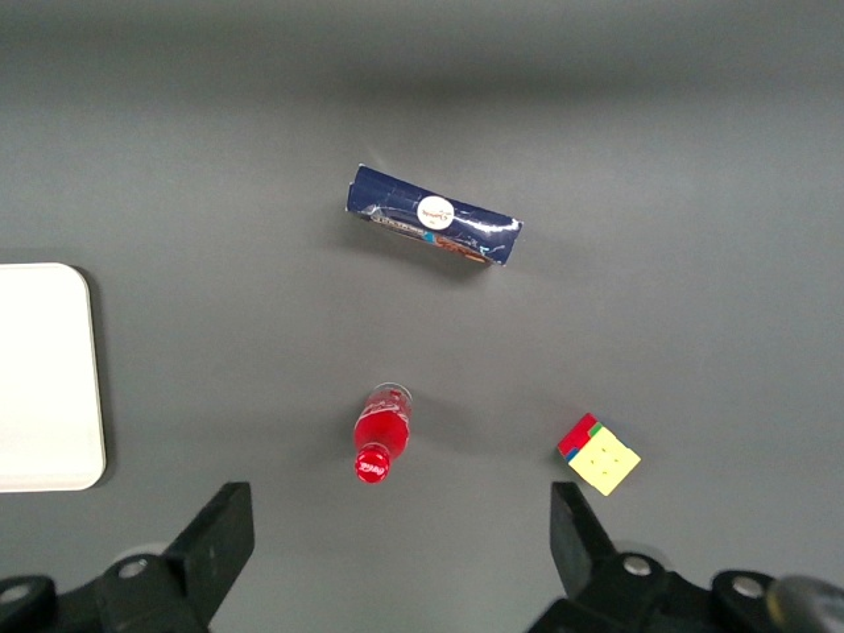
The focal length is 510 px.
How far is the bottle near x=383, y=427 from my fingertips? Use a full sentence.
The separation between the fingertips and the bottle near x=383, y=427 measures 31.2 cm.
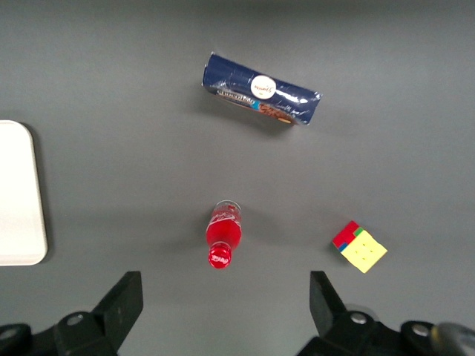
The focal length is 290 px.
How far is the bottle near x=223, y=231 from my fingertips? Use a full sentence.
The separation between the fingertips and the bottle near x=223, y=231 measures 23.6 cm.
